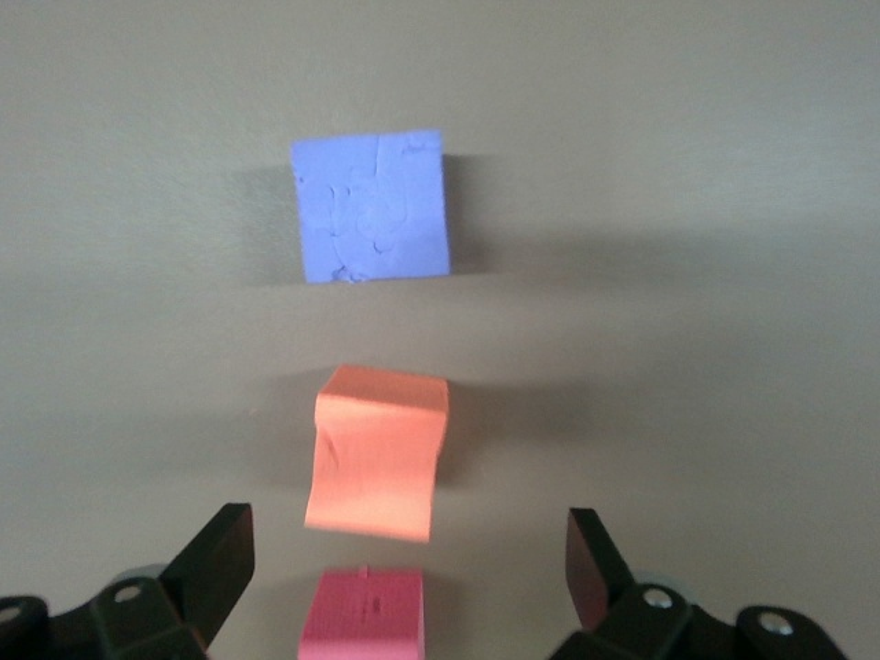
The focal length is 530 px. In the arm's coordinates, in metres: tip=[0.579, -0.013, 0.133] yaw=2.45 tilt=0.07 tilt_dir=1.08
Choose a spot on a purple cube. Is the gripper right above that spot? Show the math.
Purple cube: pixel (371, 206)
Spot straight below the gripper: (419, 448)
Error right in the image ~ -0.016 m
Error up in the image ~ 0.106 m
Image right, in the arm's axes = (cos(yaw), sin(yaw)) = (cos(2.45), sin(2.45)) = (-0.770, 0.638)
Image up, in the arm's axes = (-sin(yaw), cos(yaw)) = (-0.638, -0.770)
Move = error right * image right + error up * image up = -0.016 * (-0.770, 0.638) + 0.106 * (-0.638, -0.770) = (-0.055, -0.092) m
Goal = tip + move = (0.579, -0.013) + (-0.055, -0.092) = (0.524, -0.105) m
Distance to move = sqrt((-0.055)**2 + (-0.092)**2) = 0.107 m
Lined up (within 0.02 m)? 0.107 >= 0.02, so no
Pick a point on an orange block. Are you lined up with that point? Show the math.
Orange block: pixel (376, 448)
Spot straight below the gripper: (419, 448)
Error right in the image ~ -0.019 m
Error up in the image ~ 0.001 m
Image right, in the arm's axes = (cos(yaw), sin(yaw)) = (cos(2.45), sin(2.45)) = (-0.770, 0.638)
Image up, in the arm's axes = (-sin(yaw), cos(yaw)) = (-0.638, -0.770)
Move = error right * image right + error up * image up = -0.019 * (-0.770, 0.638) + 0.001 * (-0.638, -0.770) = (0.014, -0.013) m
Goal = tip + move = (0.579, -0.013) + (0.014, -0.013) = (0.593, -0.026) m
Distance to move = sqrt(0.014**2 + (-0.013)**2) = 0.019 m
Lined up (within 0.02 m)? 0.019 < 0.02, so yes
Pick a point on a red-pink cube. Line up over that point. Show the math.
Red-pink cube: pixel (362, 619)
Spot straight below the gripper: (419, 448)
Error right in the image ~ -0.034 m
Error up in the image ~ -0.102 m
Image right, in the arm's axes = (cos(yaw), sin(yaw)) = (cos(2.45), sin(2.45)) = (-0.770, 0.638)
Image up, in the arm's axes = (-sin(yaw), cos(yaw)) = (-0.638, -0.770)
Move = error right * image right + error up * image up = -0.034 * (-0.770, 0.638) + (-0.102) * (-0.638, -0.770) = (0.091, 0.057) m
Goal = tip + move = (0.579, -0.013) + (0.091, 0.057) = (0.670, 0.044) m
Distance to move = sqrt(0.091**2 + 0.057**2) = 0.107 m
Lined up to begin with (within 0.02 m)? 0.107 >= 0.02, so no
